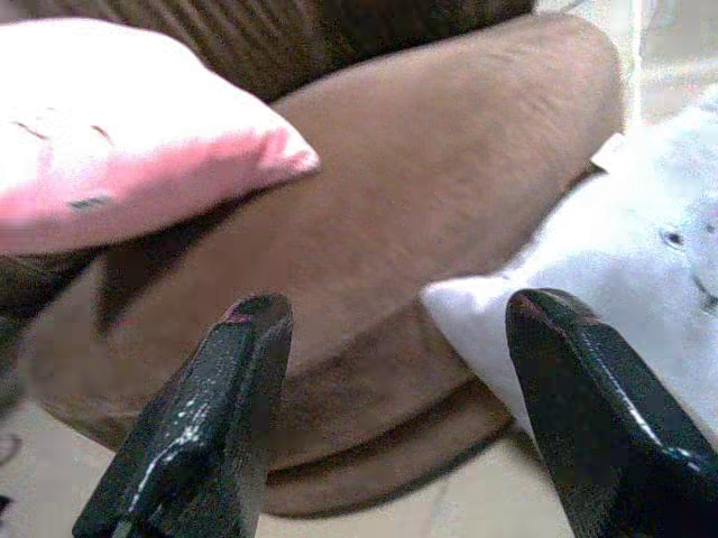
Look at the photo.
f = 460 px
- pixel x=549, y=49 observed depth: 48.5 centimeters.
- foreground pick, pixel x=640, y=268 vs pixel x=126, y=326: Pixel x=640, y=268.
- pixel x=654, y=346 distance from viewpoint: 31.8 centimeters.
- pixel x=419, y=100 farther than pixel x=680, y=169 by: 13.5 centimeters.
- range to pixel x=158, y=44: 49.7 centimeters.
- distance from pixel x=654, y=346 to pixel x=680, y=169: 13.2 centimeters.
